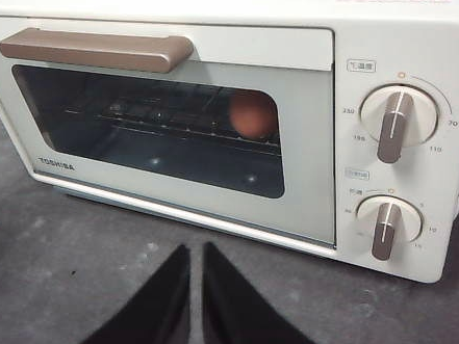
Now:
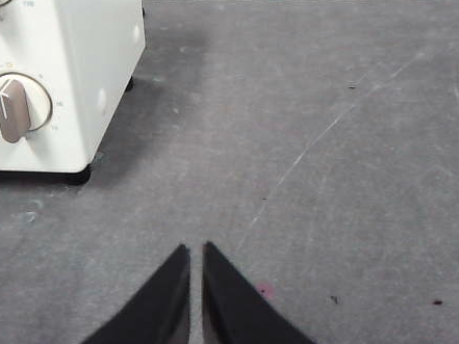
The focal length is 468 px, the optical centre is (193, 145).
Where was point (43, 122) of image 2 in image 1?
[409, 240]
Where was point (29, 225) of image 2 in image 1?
[369, 320]
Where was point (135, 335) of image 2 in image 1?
on the gripper
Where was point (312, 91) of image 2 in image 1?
out of view
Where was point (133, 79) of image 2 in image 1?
hidden
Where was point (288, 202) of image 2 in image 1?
out of view
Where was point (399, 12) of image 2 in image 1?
out of view
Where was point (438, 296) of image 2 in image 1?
out of view
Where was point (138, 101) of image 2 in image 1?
hidden
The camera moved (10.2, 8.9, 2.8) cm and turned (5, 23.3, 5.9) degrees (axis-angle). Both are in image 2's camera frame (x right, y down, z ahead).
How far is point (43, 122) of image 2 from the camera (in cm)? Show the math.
In image 1: (409, 240)
Lens distortion: small
Corrected for the turn = (409, 240) rotated by (-5, -23.3, -5.9) degrees = (217, 261)
Parallax in x = 217 - 43 = 174 px
Pixels from centre = 217 - 193 = 24 px
Depth = (focal length * move right - pixels from centre * move ahead) / parallax = (468 * 10.2 - 24 * 2.8) / 174 = (4773.6 - 67.2) / 174 = 4706.4 / 174 = 27.0 cm
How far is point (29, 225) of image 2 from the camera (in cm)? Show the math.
In image 1: (369, 320)
Lens distortion: small
Corrected for the turn = (369, 320) rotated by (-5, -23.3, -5.9) degrees = (192, 345)
Parallax in x = 192 - 29 = 163 px
Pixels from centre = 192 - 193 = -1 px
Depth = (focal length * move right - pixels from centre * move ahead) / parallax = (468 * 10.2 - (-1) * 2.8) / 163 = (4773.6 - (-2.8)) / 163 = 4776.4 / 163 = 29.3 cm
